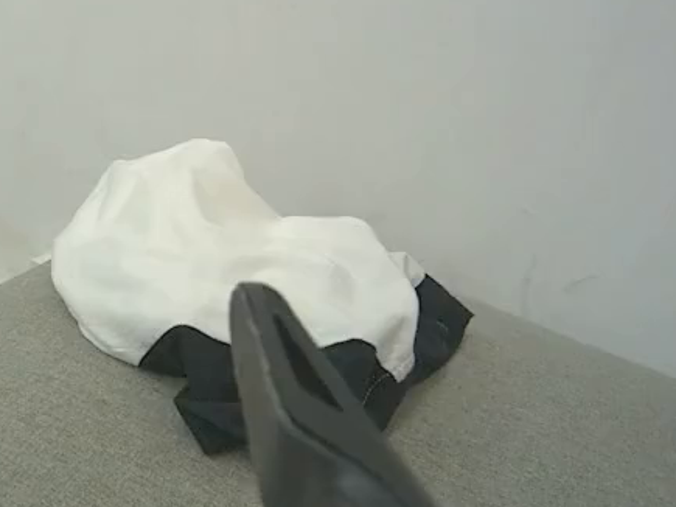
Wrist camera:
Input: The spot at (83, 115) or the spot at (393, 86): which one is farther away from the camera?
Output: the spot at (83, 115)
Input: The spot at (451, 472) or the spot at (61, 67): which one is farther away from the camera?
Output: the spot at (61, 67)
Input: The spot at (381, 150) or the spot at (664, 490): which one is farther away from the camera?
Output: the spot at (381, 150)
Input: Distance of the spot at (364, 311) from the lens? (in cm)
Output: roughly 39 cm
Input: I'd like to know the distance between the spot at (364, 311) and the spot at (381, 150). (in cm)
Output: roughly 39 cm
